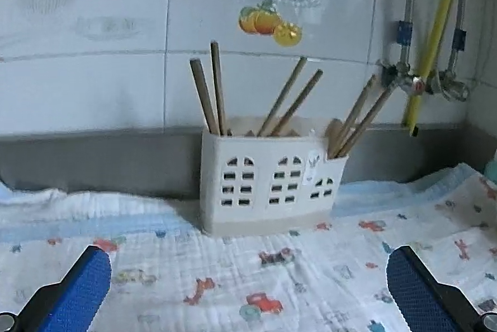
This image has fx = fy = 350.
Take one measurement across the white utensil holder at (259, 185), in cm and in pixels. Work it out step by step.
True size ≈ 19.7 cm
Edge pixels: (200, 186), (344, 168)
Size in the image = √((344 - 200)² + (186 - 168)²) = 145 px
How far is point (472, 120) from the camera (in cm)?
66.8
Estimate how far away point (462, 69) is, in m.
0.626
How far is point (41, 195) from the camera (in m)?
0.412
